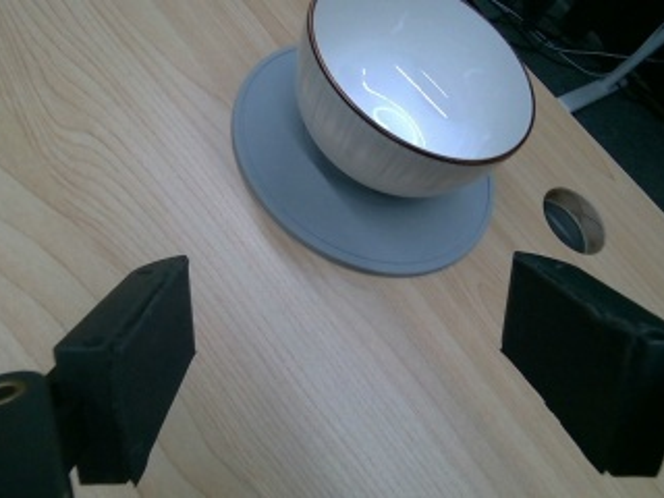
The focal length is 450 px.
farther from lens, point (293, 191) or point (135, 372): point (293, 191)
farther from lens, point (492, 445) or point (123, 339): point (492, 445)
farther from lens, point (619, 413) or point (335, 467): point (335, 467)
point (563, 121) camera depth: 35 centimeters
